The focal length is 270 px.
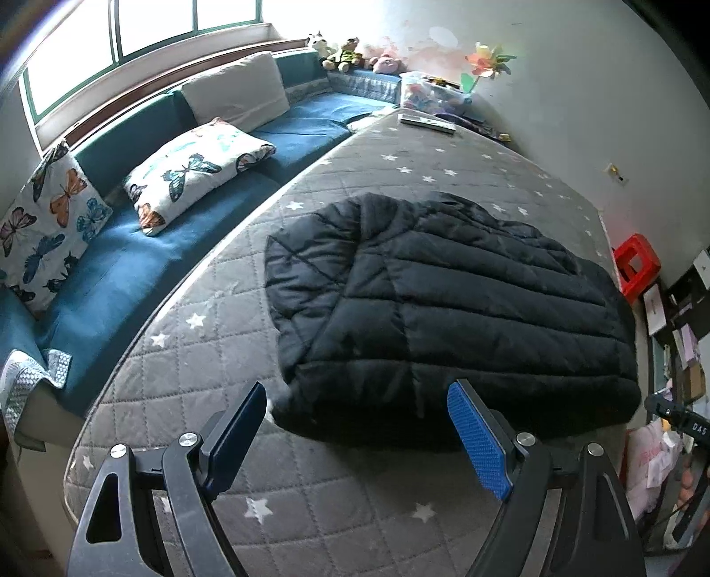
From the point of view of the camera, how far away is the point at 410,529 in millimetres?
225

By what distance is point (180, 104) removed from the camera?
100.0cm

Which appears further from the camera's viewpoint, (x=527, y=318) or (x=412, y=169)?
(x=412, y=169)

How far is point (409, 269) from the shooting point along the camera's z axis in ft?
0.845

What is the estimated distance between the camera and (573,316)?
255 mm

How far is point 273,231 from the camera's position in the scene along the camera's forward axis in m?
0.409

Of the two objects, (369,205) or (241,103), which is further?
(241,103)

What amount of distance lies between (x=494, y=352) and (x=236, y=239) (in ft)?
1.281

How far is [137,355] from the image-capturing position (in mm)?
286

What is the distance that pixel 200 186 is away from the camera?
92.0cm

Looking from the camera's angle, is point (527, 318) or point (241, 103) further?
point (241, 103)

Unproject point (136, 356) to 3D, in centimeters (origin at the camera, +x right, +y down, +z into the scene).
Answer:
(-30.5, 6.8, 28.5)

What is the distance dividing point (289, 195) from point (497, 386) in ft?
1.458

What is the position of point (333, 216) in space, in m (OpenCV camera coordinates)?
(-0.025, -0.097, 0.281)

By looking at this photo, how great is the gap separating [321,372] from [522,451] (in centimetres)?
15.8

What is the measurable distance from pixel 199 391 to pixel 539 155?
2.211 metres

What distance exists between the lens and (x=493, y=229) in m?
0.348
